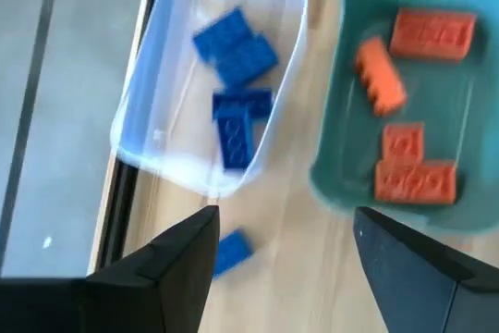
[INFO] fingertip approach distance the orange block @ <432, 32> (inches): 7.7
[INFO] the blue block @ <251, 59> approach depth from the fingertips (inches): 8.9
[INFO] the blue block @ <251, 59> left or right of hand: left
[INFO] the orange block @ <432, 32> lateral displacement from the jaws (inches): 5.5 to the right
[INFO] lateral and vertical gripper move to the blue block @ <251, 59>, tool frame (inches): 1.0 to the left, 2.2 up
